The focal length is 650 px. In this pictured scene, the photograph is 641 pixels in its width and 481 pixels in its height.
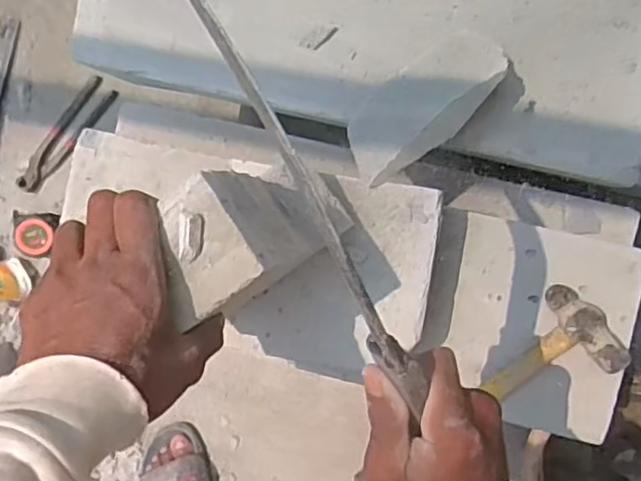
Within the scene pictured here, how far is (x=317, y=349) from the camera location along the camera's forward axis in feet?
1.997

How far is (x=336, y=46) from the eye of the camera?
0.663 m

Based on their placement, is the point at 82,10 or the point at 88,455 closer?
the point at 88,455

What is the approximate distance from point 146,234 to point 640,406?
782mm

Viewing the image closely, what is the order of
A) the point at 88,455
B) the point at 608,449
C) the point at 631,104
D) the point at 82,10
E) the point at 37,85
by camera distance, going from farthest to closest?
the point at 37,85, the point at 608,449, the point at 82,10, the point at 631,104, the point at 88,455

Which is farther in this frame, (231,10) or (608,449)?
(608,449)

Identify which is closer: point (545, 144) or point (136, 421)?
point (136, 421)

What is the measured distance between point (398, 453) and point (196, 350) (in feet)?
0.458

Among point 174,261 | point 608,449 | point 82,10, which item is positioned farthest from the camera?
point 608,449

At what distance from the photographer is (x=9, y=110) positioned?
1.096 m

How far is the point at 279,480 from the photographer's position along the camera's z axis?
106.4 cm

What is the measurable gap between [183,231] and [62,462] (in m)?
0.146

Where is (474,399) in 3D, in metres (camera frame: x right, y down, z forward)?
(0.096, 0.099, 0.407)

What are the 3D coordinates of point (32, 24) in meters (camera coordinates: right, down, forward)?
(-0.485, -0.364, 1.099)

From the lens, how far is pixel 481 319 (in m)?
0.657

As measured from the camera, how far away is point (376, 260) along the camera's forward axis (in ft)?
1.923

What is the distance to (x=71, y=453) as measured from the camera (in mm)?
308

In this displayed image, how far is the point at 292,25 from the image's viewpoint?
2.189ft

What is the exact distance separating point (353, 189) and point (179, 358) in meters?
0.257

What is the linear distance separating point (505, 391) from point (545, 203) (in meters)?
0.210

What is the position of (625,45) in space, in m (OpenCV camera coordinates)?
(0.290, -0.185, 0.619)

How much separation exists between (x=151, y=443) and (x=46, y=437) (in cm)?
81.1

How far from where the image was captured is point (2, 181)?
111.1 cm
